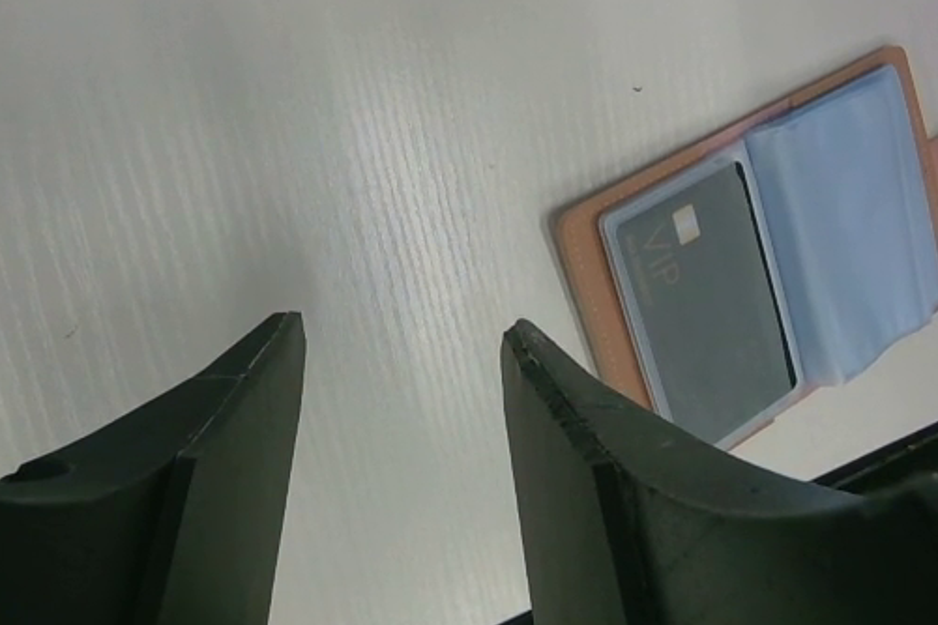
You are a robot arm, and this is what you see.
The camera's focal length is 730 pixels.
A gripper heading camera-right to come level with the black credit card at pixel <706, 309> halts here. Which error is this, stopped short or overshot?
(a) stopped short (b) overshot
a
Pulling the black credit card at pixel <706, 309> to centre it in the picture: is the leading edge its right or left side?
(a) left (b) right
a
